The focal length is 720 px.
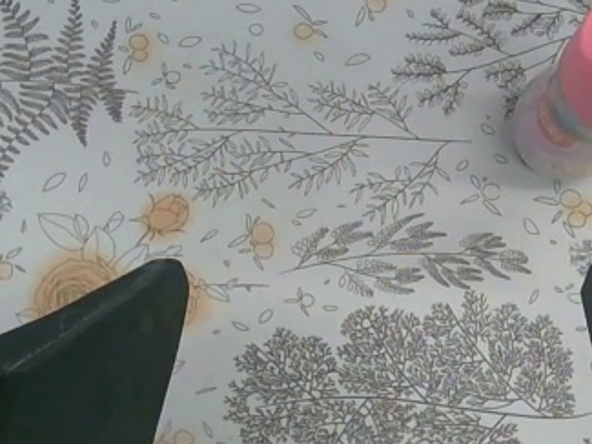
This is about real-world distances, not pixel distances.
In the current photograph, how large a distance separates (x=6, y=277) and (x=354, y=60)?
18.8 centimetres

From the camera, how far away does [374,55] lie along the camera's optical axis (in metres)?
0.333

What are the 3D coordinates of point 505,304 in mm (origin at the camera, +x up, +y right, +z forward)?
(-37, 94, 315)

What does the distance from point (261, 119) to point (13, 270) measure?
132 millimetres

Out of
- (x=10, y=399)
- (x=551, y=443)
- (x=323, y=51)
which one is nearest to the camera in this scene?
(x=10, y=399)

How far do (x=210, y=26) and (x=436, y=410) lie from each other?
0.678 feet

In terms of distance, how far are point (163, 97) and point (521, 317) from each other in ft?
0.639

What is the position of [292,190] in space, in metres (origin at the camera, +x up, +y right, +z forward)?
(0.015, -0.001, 0.332)

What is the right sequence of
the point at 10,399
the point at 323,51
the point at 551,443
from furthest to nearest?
the point at 323,51 > the point at 551,443 > the point at 10,399

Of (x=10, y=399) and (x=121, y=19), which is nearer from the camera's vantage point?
(x=10, y=399)

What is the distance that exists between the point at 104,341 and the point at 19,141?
10.30 inches

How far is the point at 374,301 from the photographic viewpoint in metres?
0.323

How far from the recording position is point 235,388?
1.074ft

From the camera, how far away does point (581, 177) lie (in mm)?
302

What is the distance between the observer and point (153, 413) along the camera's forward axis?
0.458 ft

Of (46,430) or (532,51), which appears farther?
(532,51)

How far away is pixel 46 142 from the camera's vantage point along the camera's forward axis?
0.349 m

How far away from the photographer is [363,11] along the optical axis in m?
0.336

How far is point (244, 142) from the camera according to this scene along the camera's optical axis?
33.7 centimetres

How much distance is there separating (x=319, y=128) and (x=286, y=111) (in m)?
0.017

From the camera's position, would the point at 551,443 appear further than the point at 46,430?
Yes

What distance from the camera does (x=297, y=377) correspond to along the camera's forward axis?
32.4 cm

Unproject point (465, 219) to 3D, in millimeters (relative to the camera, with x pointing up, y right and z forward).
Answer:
(1, 78, 321)
